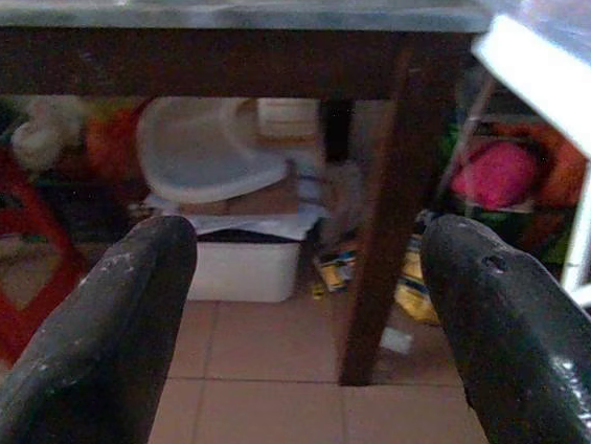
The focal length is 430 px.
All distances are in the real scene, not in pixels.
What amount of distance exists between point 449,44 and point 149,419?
1.242 feet

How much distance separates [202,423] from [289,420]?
0.162m

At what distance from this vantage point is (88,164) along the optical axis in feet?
3.150

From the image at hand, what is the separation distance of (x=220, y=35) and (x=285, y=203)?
0.517m

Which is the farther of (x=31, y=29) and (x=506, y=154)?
(x=506, y=154)

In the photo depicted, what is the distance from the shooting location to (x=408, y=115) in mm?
420

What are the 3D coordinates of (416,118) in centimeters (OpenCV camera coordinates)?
(11.9, -10.1, 42.1)

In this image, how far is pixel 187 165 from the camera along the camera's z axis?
889 millimetres

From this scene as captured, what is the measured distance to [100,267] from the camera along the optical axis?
72mm

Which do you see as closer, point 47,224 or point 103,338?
point 103,338

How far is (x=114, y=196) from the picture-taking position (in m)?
1.017

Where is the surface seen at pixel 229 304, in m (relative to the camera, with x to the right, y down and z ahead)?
(-0.154, 0.192, 0.989)

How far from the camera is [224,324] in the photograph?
947 mm

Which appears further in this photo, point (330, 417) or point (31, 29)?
point (330, 417)

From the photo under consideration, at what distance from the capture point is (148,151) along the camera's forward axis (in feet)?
2.947

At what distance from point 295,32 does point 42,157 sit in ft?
2.518

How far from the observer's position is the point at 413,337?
921mm

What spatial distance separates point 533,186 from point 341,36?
656 millimetres

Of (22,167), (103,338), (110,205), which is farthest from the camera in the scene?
(110,205)

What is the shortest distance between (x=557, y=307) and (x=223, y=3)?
35.0 cm

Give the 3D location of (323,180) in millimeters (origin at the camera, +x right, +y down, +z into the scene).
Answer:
(59, -88, 916)

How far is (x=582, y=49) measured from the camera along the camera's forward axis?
0.958ft

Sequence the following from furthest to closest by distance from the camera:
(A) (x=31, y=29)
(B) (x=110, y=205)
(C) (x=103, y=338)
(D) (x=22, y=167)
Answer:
(B) (x=110, y=205), (D) (x=22, y=167), (A) (x=31, y=29), (C) (x=103, y=338)
